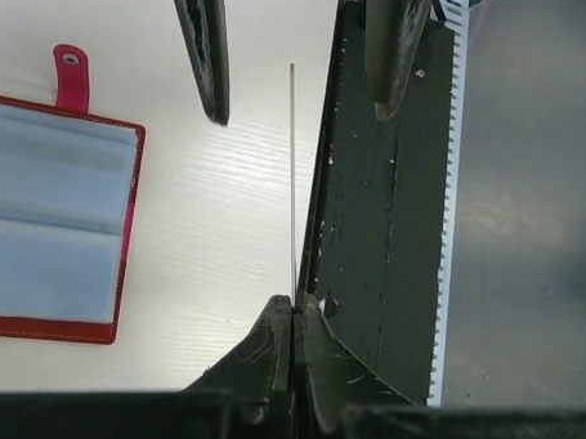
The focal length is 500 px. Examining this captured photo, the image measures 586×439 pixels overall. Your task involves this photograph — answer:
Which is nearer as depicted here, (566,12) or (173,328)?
(173,328)

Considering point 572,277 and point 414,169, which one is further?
point 572,277

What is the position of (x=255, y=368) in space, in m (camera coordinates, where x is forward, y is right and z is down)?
(0.088, -0.007, 0.027)

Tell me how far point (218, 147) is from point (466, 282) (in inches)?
9.80

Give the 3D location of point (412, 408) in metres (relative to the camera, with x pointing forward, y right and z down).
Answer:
(0.034, 0.008, 0.013)

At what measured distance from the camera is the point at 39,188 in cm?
33.6

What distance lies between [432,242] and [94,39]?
315mm

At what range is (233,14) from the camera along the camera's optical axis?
1.358 feet

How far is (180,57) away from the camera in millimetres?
393

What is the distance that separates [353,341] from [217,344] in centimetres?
11.1

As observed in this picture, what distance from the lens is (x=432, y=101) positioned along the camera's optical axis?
46.6cm

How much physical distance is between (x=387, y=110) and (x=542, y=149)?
17.87 inches

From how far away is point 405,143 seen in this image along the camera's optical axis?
1.470 ft

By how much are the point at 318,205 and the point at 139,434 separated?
385 mm

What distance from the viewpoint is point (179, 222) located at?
1.222ft

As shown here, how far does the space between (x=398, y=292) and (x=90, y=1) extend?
0.329 meters

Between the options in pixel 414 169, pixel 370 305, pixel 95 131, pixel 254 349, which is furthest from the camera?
pixel 414 169

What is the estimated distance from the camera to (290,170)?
1.348 feet

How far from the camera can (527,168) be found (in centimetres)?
49.7

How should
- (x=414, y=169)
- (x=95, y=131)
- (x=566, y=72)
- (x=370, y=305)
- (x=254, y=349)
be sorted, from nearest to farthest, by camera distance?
(x=254, y=349) → (x=95, y=131) → (x=370, y=305) → (x=414, y=169) → (x=566, y=72)

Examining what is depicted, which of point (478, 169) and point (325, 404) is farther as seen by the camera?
point (478, 169)

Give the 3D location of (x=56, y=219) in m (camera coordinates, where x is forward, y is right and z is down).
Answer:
(0.337, -0.160, 0.000)

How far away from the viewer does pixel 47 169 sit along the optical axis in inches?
13.35
